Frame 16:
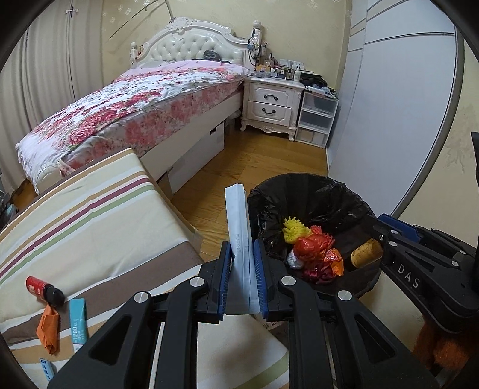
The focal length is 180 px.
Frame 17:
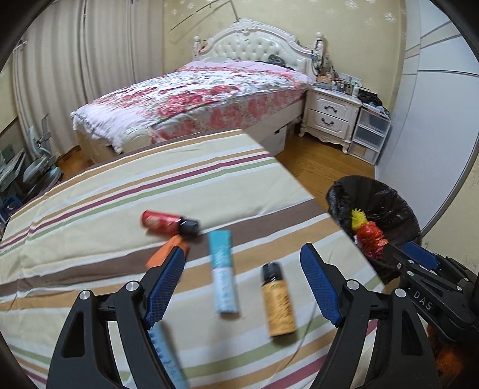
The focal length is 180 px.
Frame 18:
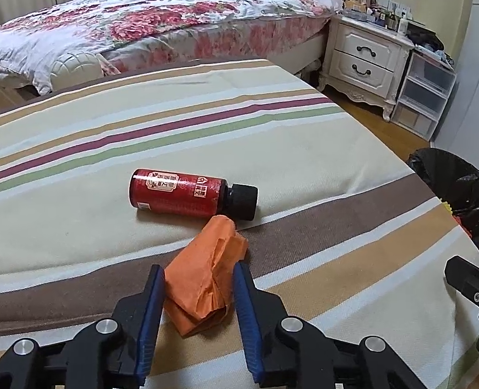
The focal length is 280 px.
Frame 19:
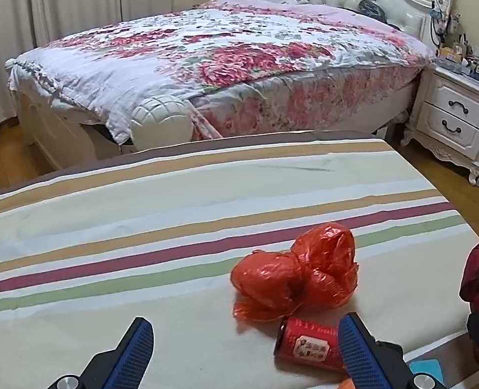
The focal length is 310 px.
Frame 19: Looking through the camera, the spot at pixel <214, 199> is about 26 cm away.
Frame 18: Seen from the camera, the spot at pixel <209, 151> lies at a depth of 21 cm.
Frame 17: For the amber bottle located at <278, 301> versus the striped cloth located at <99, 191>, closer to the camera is the amber bottle.
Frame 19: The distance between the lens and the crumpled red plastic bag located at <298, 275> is 16 cm.
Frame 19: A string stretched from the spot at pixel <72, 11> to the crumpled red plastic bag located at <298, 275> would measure 285 cm.
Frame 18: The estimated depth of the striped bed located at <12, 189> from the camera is 16 cm.
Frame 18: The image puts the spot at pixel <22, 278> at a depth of 12 cm.
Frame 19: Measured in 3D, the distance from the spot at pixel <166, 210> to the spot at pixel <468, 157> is 180 cm.
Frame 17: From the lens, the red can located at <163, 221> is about 19 cm away.
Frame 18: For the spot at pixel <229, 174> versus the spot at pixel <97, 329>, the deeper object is the spot at pixel <229, 174>.
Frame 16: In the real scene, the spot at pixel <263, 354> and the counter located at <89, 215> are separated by 25 cm, point to point.
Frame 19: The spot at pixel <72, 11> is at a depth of 198 cm.
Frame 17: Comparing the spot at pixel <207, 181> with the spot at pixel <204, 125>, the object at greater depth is the spot at pixel <204, 125>.
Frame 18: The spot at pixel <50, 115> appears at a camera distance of 24 cm.
